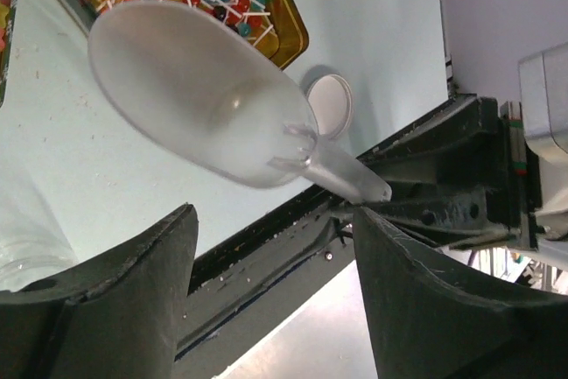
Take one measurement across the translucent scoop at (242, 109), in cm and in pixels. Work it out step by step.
True span ≈ 5.9 cm
Edges: (202, 166), (274, 65)
Span in the image = √((274 − 202)² + (166 − 65)²) = 124 px
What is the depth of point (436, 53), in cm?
62.2
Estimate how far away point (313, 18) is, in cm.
45.2
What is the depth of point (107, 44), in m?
0.13
